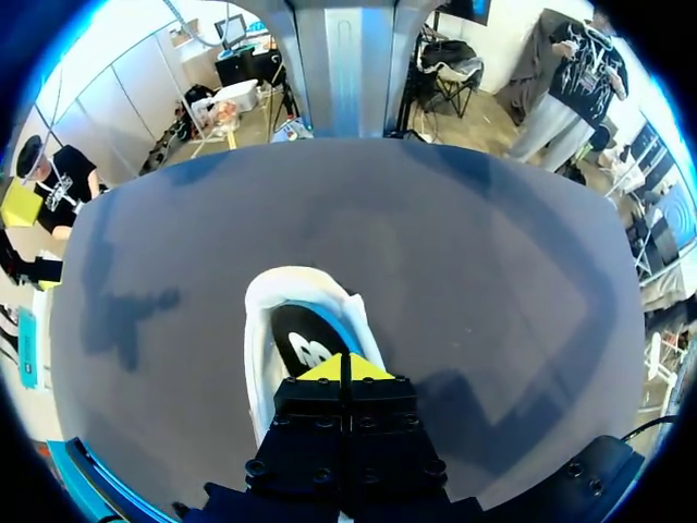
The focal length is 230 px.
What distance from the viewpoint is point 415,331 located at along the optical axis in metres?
0.211

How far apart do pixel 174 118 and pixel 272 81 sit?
1142 millimetres

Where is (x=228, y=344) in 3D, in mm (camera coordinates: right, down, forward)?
(-125, 82, 210)

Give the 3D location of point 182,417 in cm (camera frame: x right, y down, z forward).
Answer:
(-19.4, 17.8, 17.5)

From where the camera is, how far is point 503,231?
0.249 m

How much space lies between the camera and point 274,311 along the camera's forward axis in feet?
0.383

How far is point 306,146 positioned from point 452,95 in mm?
2166

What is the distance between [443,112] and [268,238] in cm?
208.0

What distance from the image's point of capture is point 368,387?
8.2 cm

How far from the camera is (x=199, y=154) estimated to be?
1444mm

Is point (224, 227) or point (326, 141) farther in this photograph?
point (326, 141)

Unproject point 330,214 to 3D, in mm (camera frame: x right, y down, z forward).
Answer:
(-19, -61, 261)

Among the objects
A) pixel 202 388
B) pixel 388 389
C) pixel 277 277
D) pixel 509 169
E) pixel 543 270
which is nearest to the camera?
pixel 388 389

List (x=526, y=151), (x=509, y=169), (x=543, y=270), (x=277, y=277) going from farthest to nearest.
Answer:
(x=526, y=151) → (x=509, y=169) → (x=543, y=270) → (x=277, y=277)

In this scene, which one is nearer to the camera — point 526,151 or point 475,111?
point 526,151

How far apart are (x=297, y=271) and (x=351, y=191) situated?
0.621 feet

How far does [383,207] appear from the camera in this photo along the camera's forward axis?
0.861ft

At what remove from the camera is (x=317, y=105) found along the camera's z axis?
534 millimetres

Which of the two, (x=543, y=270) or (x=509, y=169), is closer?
(x=543, y=270)

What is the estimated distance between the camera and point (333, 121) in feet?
1.819

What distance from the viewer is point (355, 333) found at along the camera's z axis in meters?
0.116

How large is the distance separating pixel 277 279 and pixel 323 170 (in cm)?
22.3

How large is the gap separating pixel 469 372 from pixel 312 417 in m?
0.193
